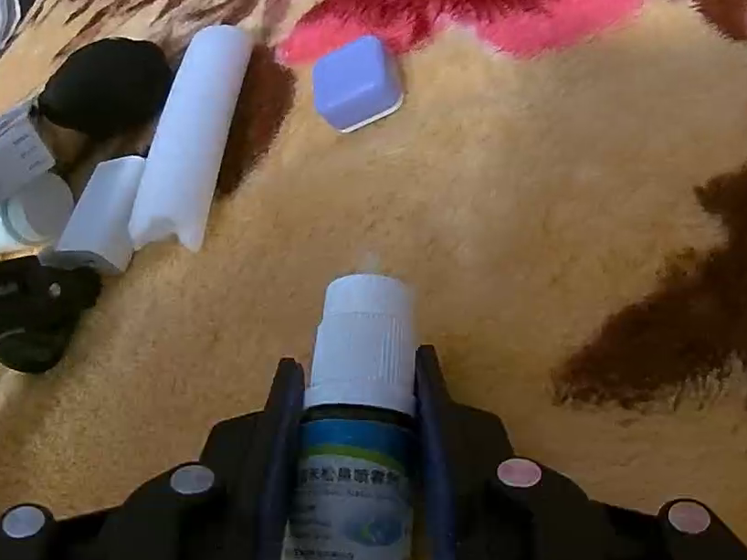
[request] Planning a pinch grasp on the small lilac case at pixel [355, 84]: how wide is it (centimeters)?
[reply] 3.5 centimeters
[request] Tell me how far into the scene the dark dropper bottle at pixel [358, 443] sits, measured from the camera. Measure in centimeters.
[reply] 9.7 centimeters
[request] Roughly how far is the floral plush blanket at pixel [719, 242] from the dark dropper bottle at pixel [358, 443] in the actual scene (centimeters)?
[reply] 8.8 centimeters
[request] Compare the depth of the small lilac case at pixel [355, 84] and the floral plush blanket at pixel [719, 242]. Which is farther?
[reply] The small lilac case
